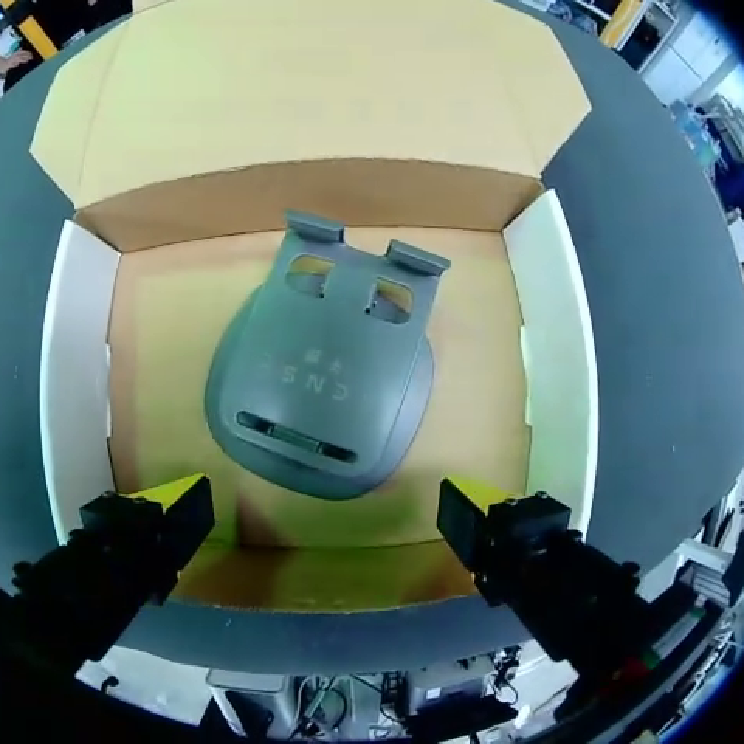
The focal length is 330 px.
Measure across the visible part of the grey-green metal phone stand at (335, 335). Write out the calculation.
True size ≈ 8.6 cm
Edges: (285, 487), (363, 251)
Size in the image = √((363 − 285)² + (487 − 251)²) = 249 px
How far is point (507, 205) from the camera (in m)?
0.108
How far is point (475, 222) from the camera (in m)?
0.121
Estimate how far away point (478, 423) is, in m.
0.119
